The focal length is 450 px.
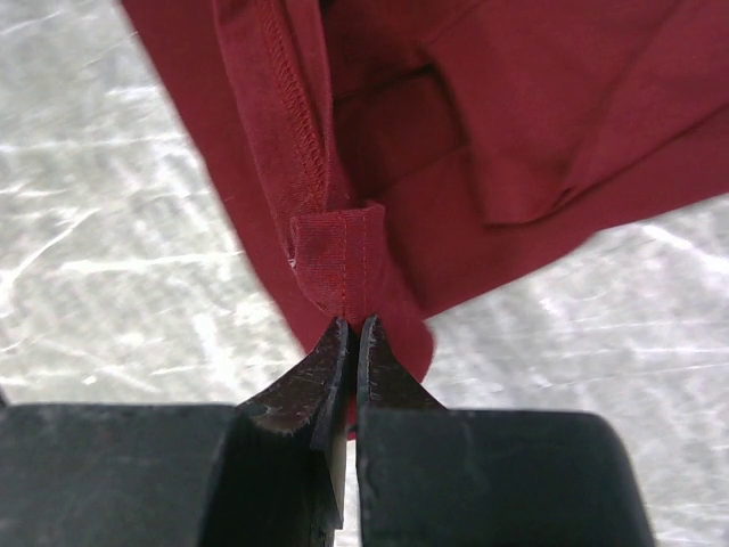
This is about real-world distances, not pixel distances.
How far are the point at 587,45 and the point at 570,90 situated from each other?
23mm

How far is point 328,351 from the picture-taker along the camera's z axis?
0.109 metres

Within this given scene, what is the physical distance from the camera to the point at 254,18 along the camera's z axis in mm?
147

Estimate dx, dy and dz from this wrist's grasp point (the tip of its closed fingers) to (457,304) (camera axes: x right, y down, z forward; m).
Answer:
(0.055, 0.001, 0.117)

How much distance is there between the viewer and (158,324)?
301 millimetres

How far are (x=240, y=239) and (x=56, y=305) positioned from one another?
148mm

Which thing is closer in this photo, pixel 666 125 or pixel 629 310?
pixel 666 125

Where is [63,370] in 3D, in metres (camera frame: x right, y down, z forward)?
(-0.223, 0.072, 0.319)

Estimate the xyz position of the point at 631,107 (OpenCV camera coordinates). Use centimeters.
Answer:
(13.1, -8.3, 22.5)

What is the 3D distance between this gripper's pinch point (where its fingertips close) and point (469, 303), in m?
0.137

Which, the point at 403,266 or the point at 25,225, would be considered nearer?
the point at 403,266

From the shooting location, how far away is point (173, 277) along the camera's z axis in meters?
0.293

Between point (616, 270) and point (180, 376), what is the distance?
0.942 feet

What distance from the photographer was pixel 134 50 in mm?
266

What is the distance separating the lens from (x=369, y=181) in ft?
0.844

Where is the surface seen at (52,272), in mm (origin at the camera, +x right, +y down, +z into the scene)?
(-220, 1, 304)

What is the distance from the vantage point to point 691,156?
0.751 feet

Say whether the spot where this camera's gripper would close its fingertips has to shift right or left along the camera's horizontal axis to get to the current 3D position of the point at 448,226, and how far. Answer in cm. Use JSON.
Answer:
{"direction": "right", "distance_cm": 4.8}

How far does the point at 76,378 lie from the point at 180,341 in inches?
3.53

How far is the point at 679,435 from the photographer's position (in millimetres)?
271

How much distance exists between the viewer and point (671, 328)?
259mm

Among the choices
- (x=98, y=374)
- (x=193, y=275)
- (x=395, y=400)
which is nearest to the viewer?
(x=395, y=400)

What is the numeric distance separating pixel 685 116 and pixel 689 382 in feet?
0.501

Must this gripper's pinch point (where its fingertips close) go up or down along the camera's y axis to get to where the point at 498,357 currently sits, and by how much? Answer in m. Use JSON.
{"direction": "down", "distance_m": 0.034}

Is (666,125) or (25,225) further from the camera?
(25,225)

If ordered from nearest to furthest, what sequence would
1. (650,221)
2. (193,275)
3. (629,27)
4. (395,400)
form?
1. (395,400)
2. (629,27)
3. (650,221)
4. (193,275)

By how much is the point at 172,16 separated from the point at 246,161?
0.301 feet
